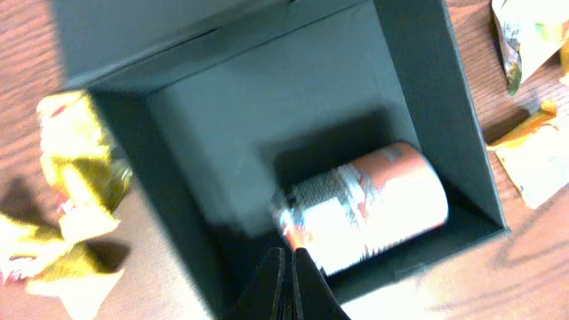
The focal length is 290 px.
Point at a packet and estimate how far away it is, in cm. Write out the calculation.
Location: (87, 176)
Opposite edges: (63, 93), (106, 232)
Apparent span = √((106 − 63)² + (232 − 93)²) = 145 px
Physical span ≈ 10.6 cm
Distance from the camera = focal length × physical span / apparent span = 290 × 10.6 / 145 = 21.2 cm
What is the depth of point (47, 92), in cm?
21.9
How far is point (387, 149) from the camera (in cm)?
20.7
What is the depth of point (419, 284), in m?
0.27
